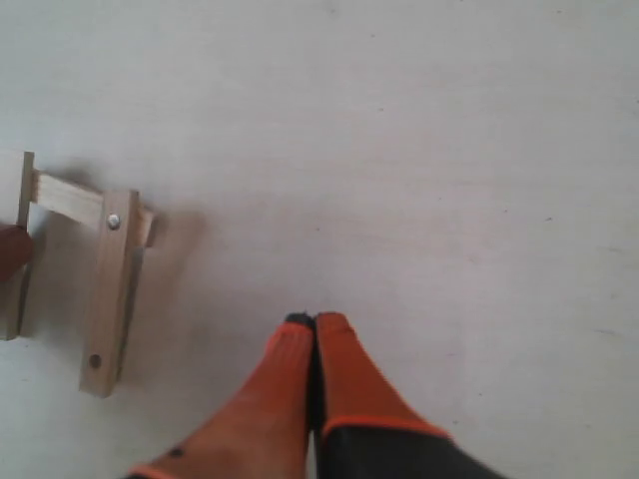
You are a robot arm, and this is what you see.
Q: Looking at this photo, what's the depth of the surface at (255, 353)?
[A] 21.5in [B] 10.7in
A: [B]
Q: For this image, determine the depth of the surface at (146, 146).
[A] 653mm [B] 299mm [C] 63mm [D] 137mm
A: [B]
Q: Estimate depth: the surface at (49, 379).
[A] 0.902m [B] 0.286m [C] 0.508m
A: [B]
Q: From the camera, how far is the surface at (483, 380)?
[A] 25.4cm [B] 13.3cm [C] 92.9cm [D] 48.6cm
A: [A]
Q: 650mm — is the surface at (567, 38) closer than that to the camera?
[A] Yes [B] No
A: [A]
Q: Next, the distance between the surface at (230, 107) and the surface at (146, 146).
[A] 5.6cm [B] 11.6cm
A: [A]
